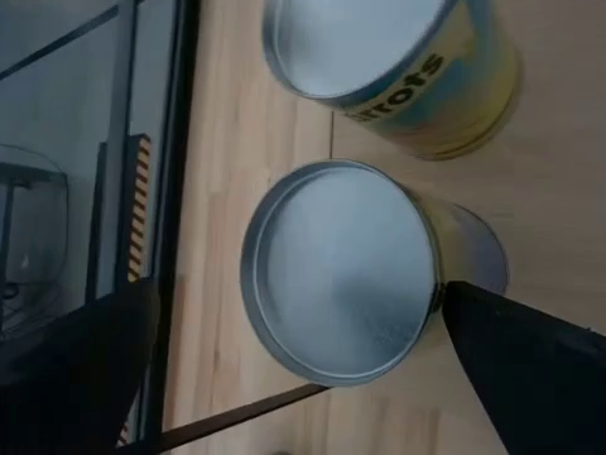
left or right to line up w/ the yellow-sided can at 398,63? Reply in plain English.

To reach the yellow-sided can at 398,63, the hand has to go right.

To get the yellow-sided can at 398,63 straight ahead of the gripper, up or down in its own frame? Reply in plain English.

To aim directly at the yellow-sided can at 398,63, the end effector must shift, in its own frame, up.

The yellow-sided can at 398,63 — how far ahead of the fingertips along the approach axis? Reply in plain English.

In the gripper's forward direction, the gap from the tips to the yellow-sided can at 398,63 measures 0.031m.

